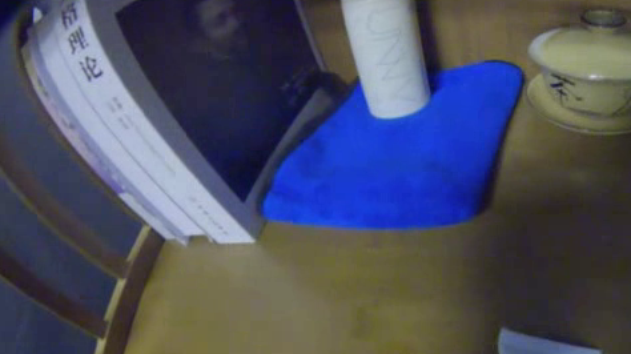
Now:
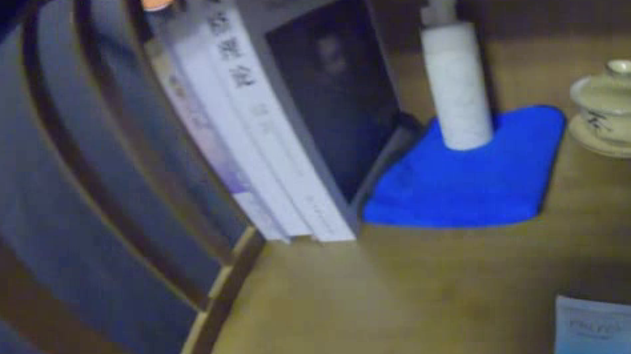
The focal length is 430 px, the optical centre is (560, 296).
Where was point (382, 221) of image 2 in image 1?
[285, 219]
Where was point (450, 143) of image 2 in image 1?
[375, 110]
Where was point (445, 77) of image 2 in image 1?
[367, 31]
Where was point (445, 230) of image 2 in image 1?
[359, 231]
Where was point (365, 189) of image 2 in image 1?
[265, 177]
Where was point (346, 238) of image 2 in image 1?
[244, 241]
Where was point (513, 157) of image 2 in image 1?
[450, 133]
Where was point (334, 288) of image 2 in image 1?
[233, 308]
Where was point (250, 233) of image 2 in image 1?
[145, 234]
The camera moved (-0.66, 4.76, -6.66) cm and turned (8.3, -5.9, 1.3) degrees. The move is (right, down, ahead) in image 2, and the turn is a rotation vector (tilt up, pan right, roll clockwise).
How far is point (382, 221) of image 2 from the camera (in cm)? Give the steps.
Match in image 1: (285, 219)
Lens distortion: too large to triangulate
Estimated depth ≈ 30.4 cm
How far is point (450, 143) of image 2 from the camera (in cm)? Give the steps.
Match in image 1: (375, 110)
Lens distortion: too large to triangulate
Estimated depth ≈ 34.4 cm
